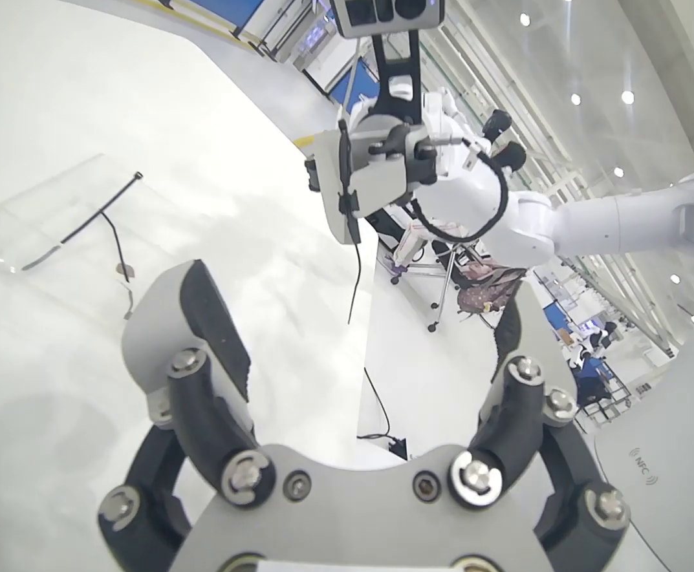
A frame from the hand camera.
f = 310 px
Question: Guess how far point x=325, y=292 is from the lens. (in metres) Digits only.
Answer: 0.42

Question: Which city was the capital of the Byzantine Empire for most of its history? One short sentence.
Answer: Constantinople was its capital for most of its history.

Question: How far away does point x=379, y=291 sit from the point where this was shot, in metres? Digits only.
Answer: 2.24

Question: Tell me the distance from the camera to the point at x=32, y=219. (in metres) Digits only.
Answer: 0.20

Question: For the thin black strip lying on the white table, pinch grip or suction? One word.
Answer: Pinch

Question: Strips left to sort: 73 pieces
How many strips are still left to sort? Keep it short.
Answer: 73 pieces

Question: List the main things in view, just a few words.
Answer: Gripper, white robot arm, white table, black strips, clear plastic, patterned bag

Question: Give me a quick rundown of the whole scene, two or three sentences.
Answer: A grey two-finger gripper with open jaws is over a white table in a bright lab-like space. Thin black strips lie on a clear plastic sheet at the left, and a second white robot arm ahead is holding a dark, thin item. Behind it are a wheeled stand, a patterned bag and cluttered workbenches under ceiling lights.

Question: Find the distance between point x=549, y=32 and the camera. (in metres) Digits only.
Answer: 3.71

